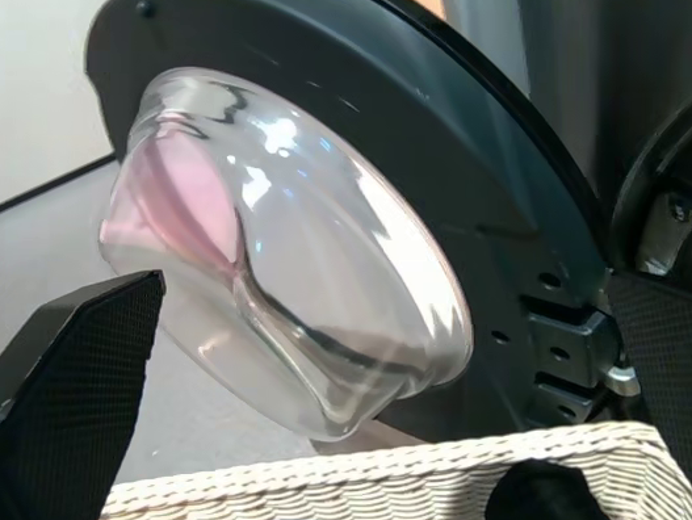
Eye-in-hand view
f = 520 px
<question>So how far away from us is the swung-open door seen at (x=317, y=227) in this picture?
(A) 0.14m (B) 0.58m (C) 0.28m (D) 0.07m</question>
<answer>C</answer>
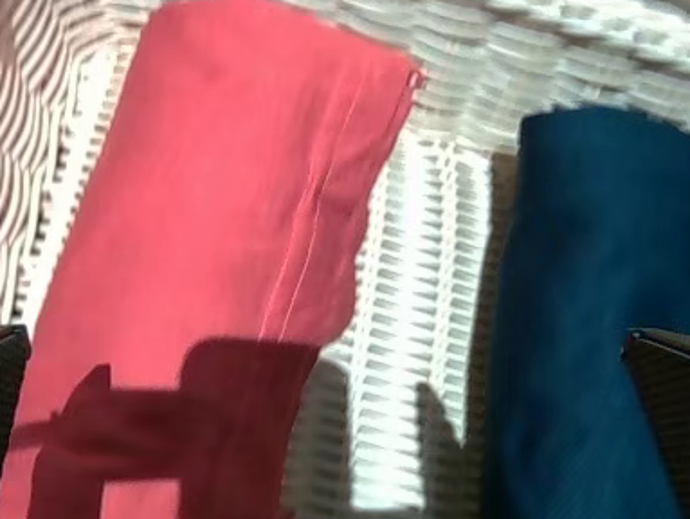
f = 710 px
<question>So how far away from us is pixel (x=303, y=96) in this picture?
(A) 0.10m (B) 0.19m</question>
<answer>B</answer>
